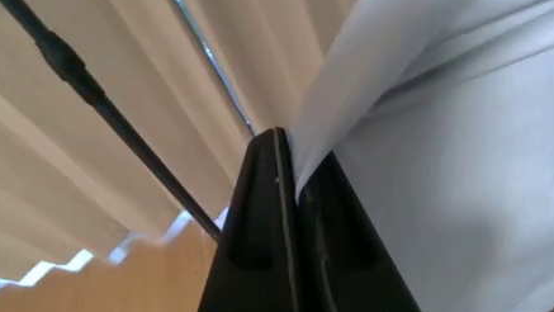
The image puts point column 289, row 88 at a depth of 0.878 metres.
Judging by eye, point column 38, row 301 is 1.246 metres from the camera.
Point column 246, row 6 has a depth from the camera of 0.696 metres.
